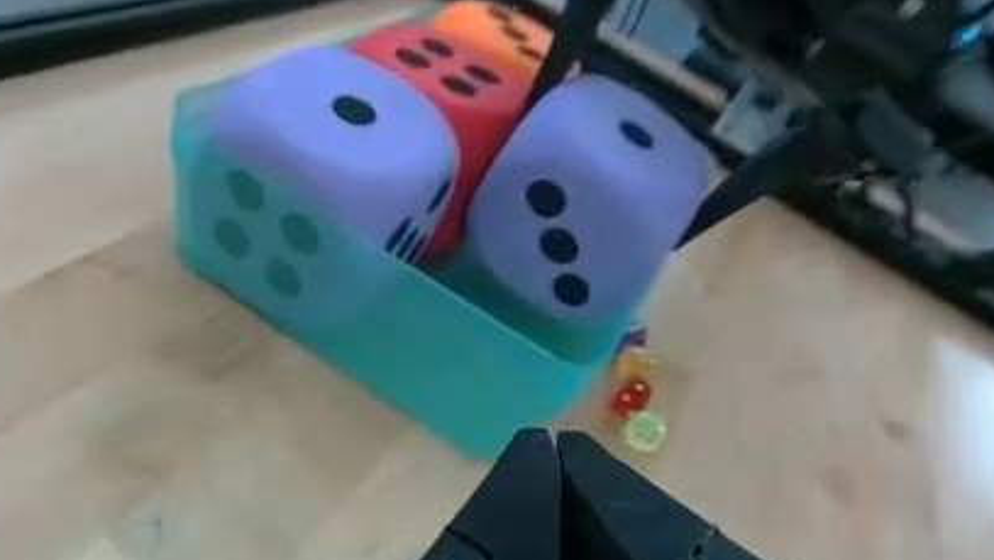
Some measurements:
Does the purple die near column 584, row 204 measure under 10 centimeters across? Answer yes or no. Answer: yes
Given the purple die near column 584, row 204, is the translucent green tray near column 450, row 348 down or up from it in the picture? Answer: down
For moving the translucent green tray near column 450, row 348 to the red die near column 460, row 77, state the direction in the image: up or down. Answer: up
